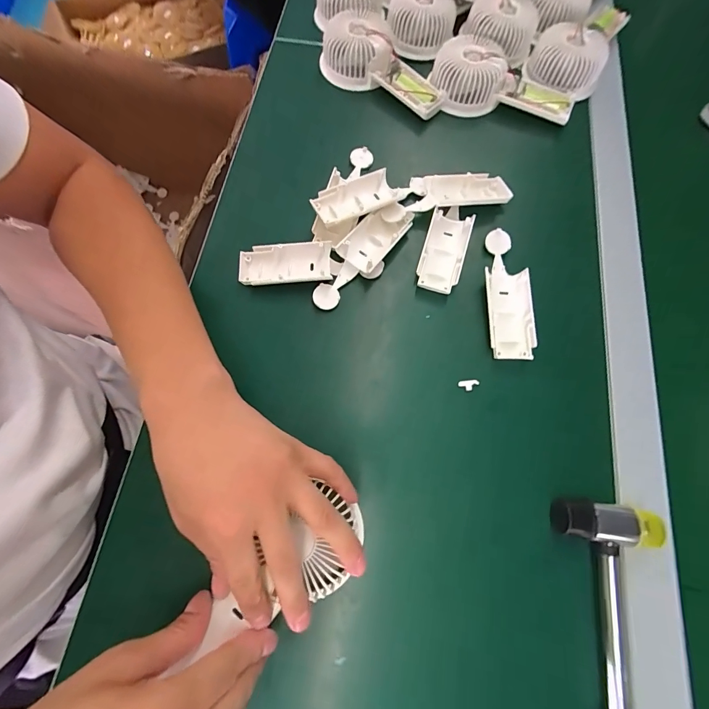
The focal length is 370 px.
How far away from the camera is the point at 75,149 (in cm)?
28.4

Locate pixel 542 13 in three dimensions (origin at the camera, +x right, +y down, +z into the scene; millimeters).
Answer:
(218, -396, 434)

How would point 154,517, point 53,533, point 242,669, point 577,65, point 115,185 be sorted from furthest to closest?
point 577,65 → point 154,517 → point 115,185 → point 53,533 → point 242,669

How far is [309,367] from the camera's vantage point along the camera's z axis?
37.1cm

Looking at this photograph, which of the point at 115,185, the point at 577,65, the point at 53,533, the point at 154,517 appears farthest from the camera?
the point at 577,65

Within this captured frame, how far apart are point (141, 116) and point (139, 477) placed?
2.160ft

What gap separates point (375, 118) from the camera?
438mm

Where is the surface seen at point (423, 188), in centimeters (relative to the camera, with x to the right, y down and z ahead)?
(7.0, -16.8, 37.9)

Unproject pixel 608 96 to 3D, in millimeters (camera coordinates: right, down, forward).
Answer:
(297, -301, 437)

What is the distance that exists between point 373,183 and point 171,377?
26.1cm

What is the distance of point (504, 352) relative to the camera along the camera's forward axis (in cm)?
33.3

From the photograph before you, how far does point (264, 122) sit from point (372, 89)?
0.152 metres

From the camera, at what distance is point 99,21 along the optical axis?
131.1 centimetres

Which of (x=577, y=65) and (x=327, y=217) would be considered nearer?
(x=327, y=217)

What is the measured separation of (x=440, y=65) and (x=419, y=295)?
0.270 meters

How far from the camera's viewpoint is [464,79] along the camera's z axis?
0.406m

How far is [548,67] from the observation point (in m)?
0.433

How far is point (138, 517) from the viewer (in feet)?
1.048

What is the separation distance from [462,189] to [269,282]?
0.212 metres

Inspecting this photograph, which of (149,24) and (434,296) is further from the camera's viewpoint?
(149,24)

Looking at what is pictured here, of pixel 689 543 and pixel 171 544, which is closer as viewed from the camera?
pixel 171 544

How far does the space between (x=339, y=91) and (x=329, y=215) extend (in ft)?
0.659

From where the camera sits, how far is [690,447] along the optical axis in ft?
3.208
